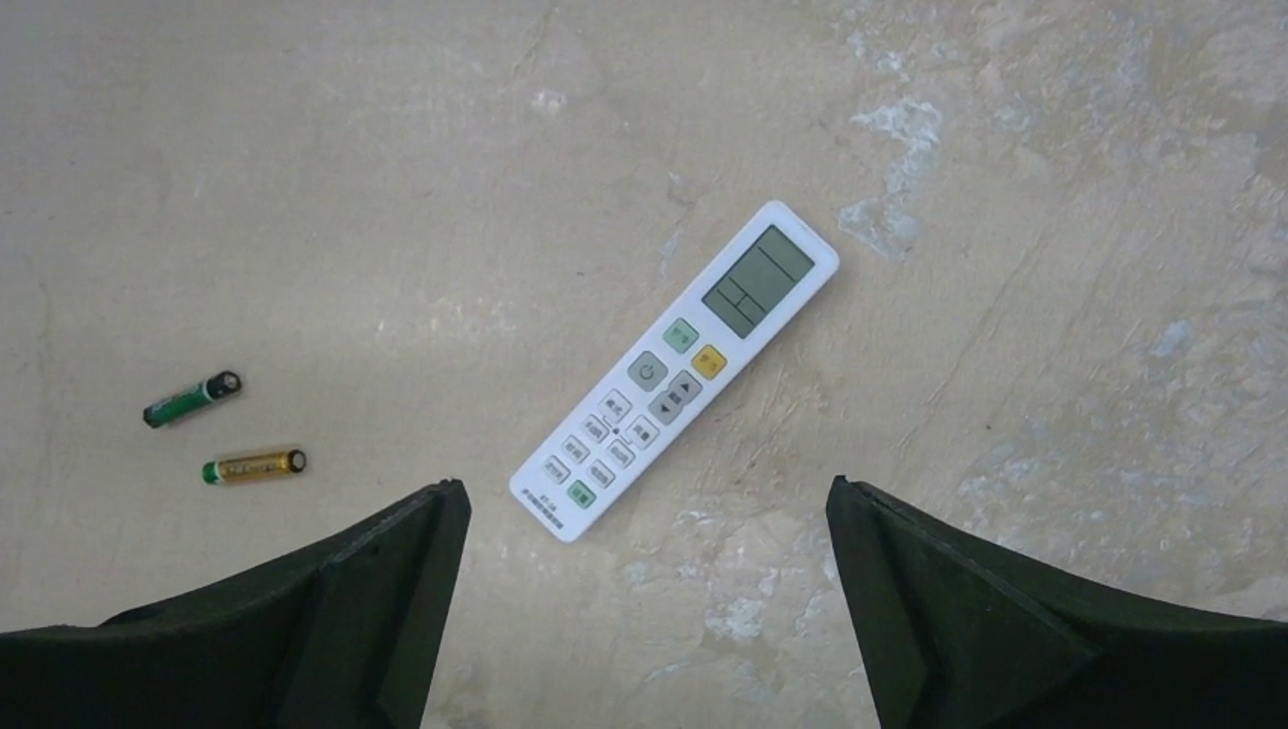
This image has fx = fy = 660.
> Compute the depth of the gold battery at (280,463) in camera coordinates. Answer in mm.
Around 275 mm
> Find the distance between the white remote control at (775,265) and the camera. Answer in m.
Around 0.236 m
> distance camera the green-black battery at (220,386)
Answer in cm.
Around 27.7 cm
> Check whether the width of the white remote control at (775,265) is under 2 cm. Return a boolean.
False
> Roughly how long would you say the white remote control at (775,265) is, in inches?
Around 5.8 in
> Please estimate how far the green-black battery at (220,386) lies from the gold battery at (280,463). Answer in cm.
Around 4.2 cm
